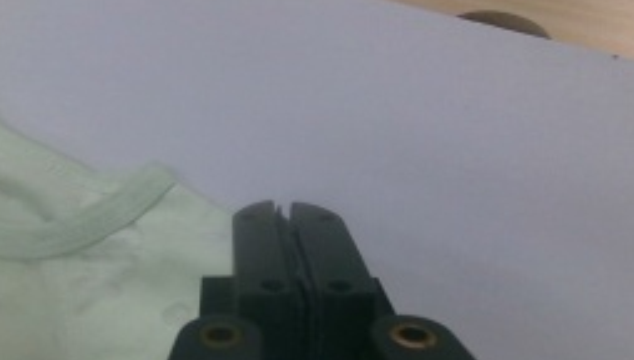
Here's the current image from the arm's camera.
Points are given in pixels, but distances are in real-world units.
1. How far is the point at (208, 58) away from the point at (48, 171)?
It comes to 83 millimetres.
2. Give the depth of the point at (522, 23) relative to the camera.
That's 274 millimetres.
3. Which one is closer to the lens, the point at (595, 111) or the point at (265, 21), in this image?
It looks like the point at (595, 111) is nearer.
